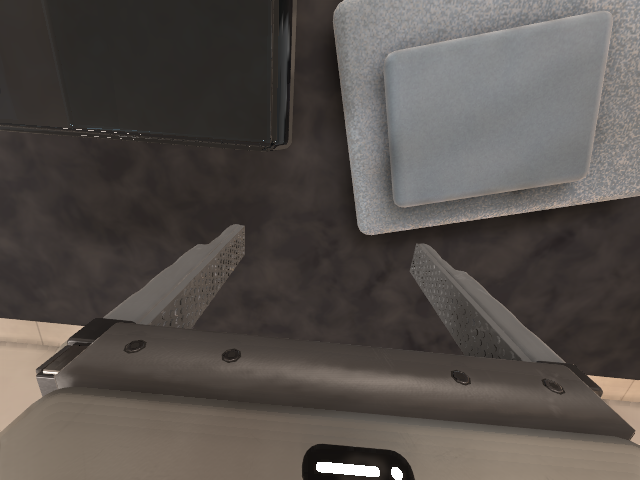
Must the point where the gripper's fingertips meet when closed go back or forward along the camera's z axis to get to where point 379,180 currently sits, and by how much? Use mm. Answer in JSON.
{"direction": "forward", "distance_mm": 95}

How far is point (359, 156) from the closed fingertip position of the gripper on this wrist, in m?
0.136

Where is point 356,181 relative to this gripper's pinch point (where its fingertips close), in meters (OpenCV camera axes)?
(0.034, -0.073, 0.101)

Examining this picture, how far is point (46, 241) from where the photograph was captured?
1.208 ft

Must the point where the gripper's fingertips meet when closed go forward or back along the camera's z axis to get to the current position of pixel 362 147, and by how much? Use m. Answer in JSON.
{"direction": "forward", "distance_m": 0.083}

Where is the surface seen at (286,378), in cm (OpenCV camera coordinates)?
(-0.8, 3.2, 6.4)

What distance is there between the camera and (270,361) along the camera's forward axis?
0.223 feet

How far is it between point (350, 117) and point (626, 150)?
0.294 m

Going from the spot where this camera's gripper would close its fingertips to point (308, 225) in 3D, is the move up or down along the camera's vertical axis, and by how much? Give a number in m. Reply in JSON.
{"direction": "up", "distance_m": 0.026}

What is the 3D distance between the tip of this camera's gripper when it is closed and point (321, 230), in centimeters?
14.8

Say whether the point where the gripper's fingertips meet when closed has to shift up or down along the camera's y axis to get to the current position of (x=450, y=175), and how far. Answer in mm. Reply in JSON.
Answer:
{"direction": "up", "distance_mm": 73}

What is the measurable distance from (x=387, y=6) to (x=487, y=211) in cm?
23.2

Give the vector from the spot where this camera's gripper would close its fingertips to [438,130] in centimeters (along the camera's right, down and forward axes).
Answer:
(10.8, -11.3, 5.6)

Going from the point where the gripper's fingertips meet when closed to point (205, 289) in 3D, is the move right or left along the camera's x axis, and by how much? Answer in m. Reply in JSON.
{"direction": "left", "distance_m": 0.065}

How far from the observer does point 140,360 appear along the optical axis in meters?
0.064

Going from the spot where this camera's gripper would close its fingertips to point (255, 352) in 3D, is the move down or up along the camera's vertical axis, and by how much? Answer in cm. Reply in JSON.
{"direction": "down", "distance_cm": 2.2}

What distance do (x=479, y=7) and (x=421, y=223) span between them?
208 millimetres

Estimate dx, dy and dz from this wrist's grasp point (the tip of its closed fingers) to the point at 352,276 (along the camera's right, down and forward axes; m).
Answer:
(0.038, 0.044, 0.169)

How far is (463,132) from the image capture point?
264 mm

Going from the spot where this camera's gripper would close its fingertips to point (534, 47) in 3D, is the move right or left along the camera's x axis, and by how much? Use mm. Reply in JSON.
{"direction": "right", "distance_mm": 182}
